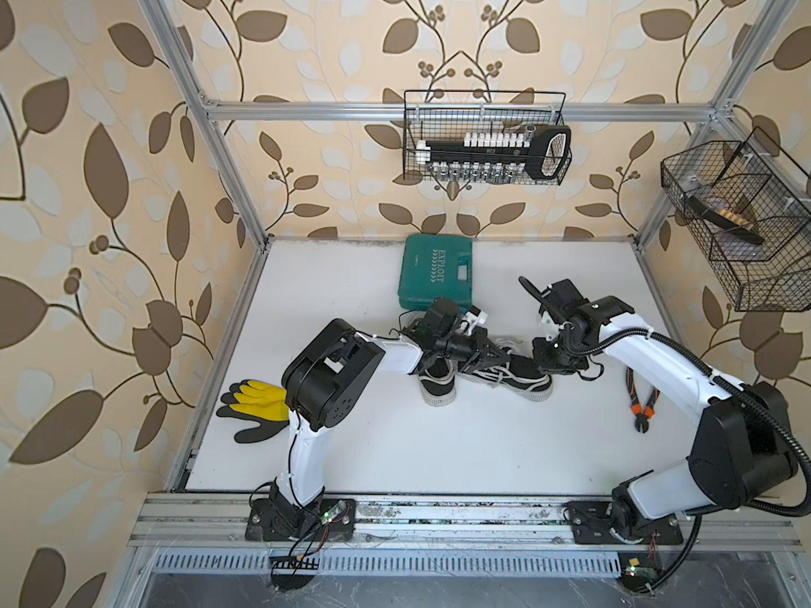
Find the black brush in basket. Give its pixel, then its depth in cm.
(719, 211), 76.5 cm
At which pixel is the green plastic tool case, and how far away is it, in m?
(435, 267), 1.092 m
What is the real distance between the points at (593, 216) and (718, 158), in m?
0.330
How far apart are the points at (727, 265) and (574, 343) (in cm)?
28.6
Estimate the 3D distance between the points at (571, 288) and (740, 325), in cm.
48.7
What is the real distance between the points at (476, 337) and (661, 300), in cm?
65.0
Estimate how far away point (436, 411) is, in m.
0.887
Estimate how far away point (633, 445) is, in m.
0.874
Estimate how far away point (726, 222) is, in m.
0.753
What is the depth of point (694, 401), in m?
0.470
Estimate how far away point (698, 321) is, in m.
1.031
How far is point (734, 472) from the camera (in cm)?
42.9
